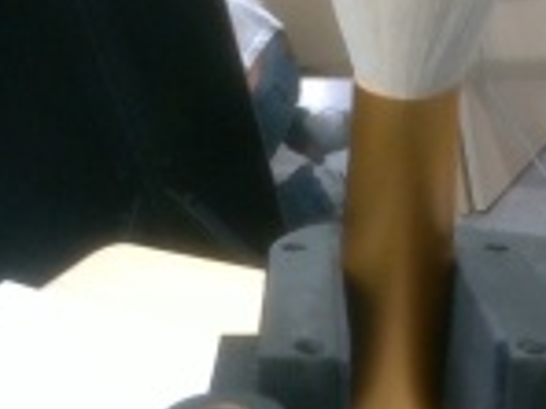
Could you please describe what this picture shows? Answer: A brush-like object stands upright between two grey gripper jaws, with a large black surface and a bright white area to the left and a blurred background behind.
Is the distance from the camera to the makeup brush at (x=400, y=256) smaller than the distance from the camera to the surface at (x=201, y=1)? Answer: yes
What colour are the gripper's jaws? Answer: The gripper's jaws are grey.
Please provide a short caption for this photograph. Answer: Brush-like object between gripper jaws
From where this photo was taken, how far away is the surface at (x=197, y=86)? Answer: 1.39 m or so.
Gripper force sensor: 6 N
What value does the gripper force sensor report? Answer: 6 N
